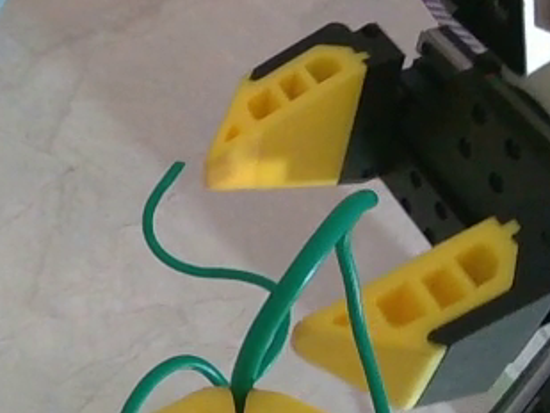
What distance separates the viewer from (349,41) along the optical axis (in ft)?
0.771

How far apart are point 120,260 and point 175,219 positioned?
0.050 meters

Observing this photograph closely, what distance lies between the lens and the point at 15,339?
345mm

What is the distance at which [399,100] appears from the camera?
0.808 ft

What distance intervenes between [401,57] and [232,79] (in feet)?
0.979

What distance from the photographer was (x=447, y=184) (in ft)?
0.786

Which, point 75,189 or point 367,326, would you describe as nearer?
point 367,326

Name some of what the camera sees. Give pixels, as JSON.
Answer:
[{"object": "green cable", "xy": [294, 276]}]

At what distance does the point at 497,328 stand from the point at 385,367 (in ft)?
0.099

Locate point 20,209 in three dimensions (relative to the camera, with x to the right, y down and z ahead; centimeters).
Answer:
(-13.9, 0.1, 37.5)

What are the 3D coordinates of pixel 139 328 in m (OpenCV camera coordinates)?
(-0.075, 0.067, 0.388)

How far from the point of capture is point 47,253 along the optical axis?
37.3 cm

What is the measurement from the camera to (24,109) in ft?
1.318

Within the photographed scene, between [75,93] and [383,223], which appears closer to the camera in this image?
[75,93]

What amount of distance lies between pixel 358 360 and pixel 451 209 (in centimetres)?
7.4

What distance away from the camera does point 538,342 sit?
60.2cm

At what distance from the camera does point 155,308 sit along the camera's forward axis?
0.399 meters

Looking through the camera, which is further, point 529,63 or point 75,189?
point 75,189
